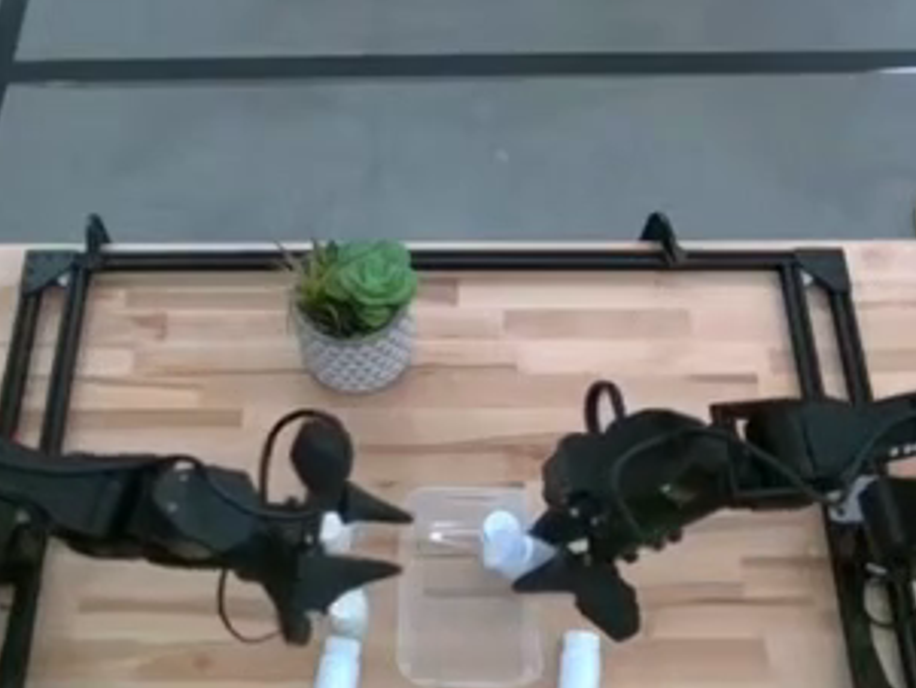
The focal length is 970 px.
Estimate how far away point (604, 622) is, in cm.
73.8
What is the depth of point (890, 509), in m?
0.895
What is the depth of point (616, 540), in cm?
77.5
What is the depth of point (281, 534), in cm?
72.5
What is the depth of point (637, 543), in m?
0.776
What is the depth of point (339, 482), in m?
0.765
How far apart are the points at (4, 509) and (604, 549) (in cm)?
56.3
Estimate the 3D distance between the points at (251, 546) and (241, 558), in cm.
1.3
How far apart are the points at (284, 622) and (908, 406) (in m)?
0.510
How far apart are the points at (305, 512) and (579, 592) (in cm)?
22.8
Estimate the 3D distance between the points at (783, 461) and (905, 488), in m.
0.274
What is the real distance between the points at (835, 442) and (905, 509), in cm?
25.7
